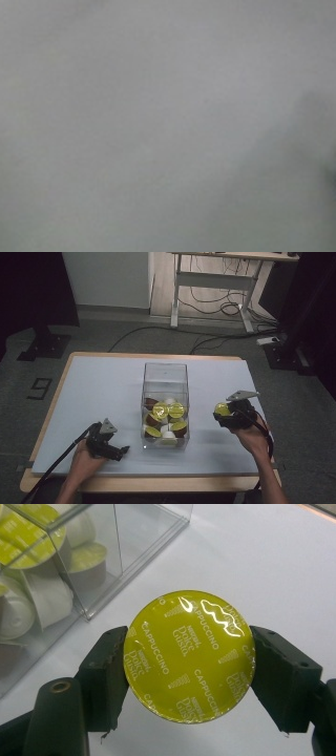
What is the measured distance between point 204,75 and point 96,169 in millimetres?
38

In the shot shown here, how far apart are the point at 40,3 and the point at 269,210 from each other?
8.2 centimetres

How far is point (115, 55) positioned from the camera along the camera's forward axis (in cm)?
10.8

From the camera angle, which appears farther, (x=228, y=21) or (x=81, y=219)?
(x=228, y=21)

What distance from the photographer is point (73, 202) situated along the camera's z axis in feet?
0.30

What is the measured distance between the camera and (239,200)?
0.322ft

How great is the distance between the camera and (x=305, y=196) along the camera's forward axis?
10.1 cm

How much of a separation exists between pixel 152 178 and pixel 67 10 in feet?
0.17

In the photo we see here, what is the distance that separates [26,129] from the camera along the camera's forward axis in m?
0.10

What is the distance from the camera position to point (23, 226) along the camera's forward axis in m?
0.09

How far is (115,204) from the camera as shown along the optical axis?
0.09 metres

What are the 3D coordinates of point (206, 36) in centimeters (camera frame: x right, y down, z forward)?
(1.0, -2.5, 11.4)

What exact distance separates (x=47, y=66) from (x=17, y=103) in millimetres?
13

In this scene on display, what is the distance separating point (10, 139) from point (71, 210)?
0.93 inches

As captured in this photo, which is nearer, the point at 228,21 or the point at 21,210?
the point at 21,210

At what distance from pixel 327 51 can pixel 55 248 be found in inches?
3.48

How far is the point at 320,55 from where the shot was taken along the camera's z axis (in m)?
0.12

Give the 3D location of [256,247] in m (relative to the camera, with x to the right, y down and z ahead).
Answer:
(0.019, 0.027, 0.095)

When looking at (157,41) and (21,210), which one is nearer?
(21,210)

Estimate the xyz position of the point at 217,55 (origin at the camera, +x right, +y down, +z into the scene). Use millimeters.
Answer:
(13, -19, 112)

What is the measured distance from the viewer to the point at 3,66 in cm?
10.3
